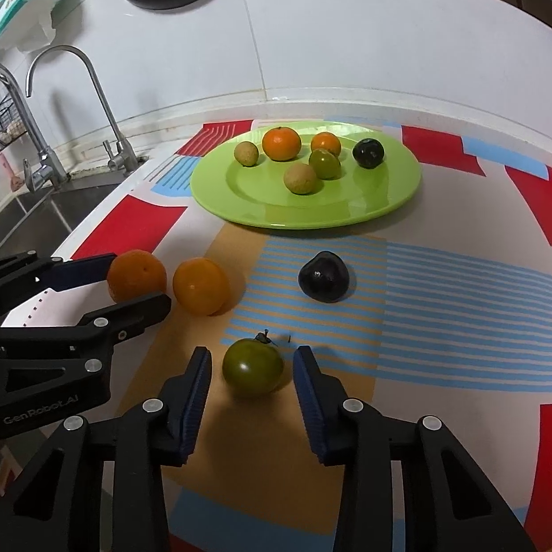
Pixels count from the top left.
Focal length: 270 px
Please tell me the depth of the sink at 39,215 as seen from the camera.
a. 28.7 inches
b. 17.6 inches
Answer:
b
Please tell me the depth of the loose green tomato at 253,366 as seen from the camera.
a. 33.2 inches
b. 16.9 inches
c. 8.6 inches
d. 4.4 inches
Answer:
d
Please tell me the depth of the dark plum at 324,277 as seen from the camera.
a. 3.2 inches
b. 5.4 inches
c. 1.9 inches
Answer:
b
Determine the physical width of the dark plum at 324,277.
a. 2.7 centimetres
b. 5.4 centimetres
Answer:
a
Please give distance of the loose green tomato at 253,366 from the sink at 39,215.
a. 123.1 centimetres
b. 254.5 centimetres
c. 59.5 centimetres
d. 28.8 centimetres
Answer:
c
